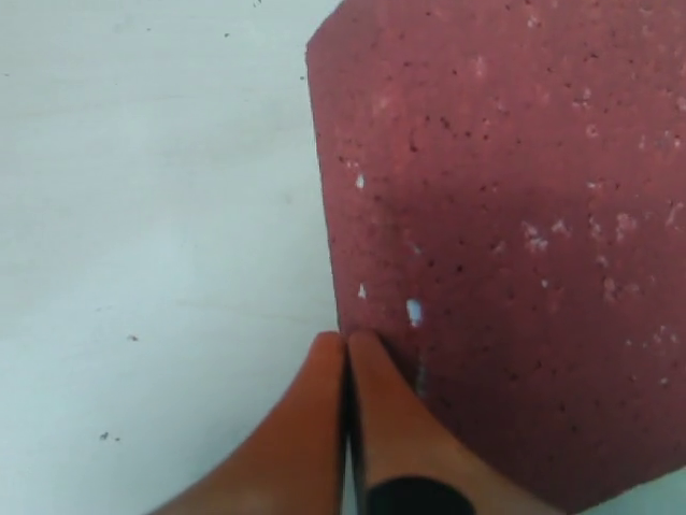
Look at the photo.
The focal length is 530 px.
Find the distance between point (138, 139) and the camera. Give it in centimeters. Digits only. 18.1
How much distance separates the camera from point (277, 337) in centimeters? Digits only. 17.7
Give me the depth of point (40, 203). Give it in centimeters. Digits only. 16.8
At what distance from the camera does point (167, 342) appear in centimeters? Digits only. 16.8
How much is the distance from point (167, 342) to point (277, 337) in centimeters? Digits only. 3.5
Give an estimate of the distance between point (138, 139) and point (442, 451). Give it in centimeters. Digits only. 15.2
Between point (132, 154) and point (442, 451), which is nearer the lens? point (442, 451)
